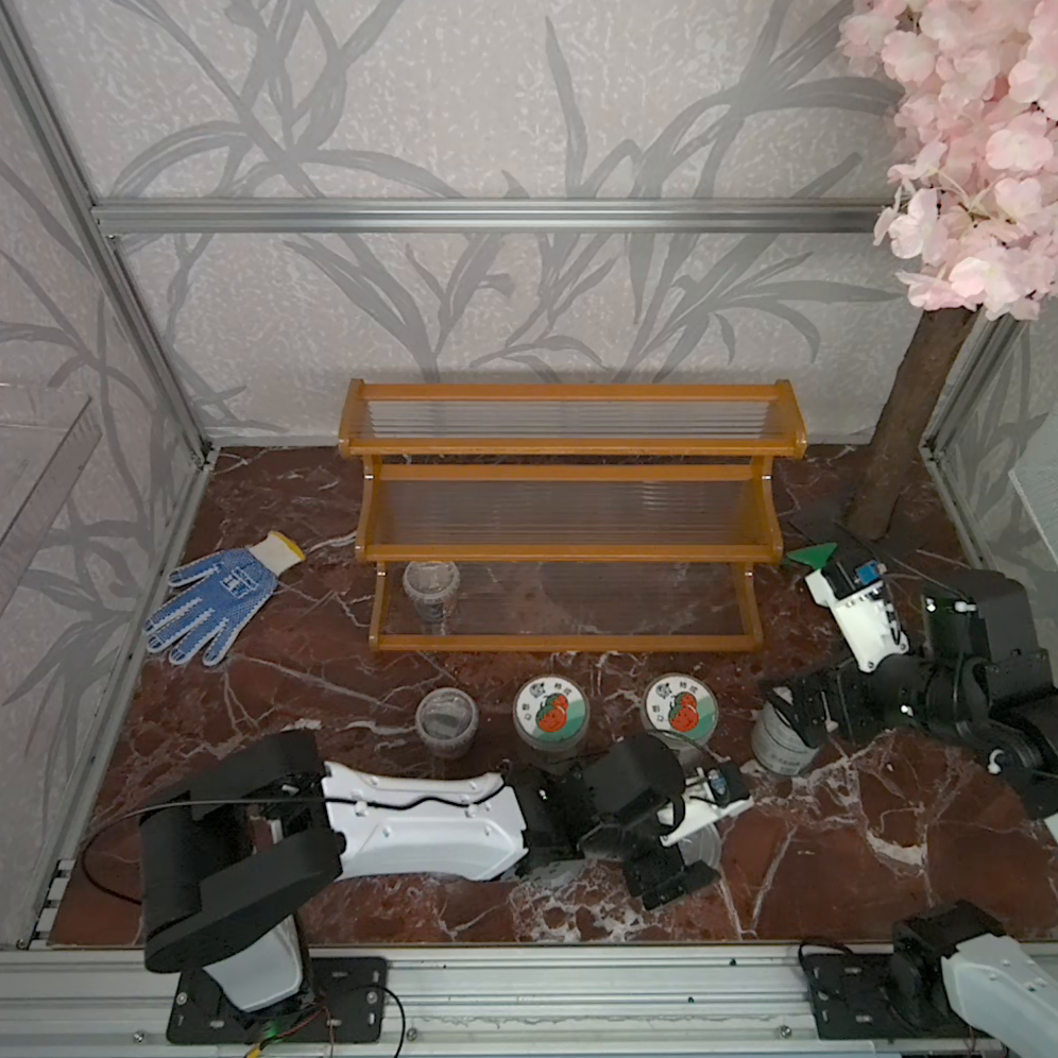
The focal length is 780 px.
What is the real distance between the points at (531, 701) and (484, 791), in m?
0.288
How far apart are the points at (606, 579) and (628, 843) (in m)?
0.437
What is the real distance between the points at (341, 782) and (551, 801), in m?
0.204
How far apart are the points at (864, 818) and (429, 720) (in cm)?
49.3
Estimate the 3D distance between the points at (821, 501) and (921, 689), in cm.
60.6
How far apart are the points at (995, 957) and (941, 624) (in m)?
0.293
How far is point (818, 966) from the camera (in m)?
0.765
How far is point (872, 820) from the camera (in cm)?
86.4
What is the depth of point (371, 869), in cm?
49.5
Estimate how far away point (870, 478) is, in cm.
103.1
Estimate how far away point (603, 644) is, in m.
0.975
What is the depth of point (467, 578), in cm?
107.0
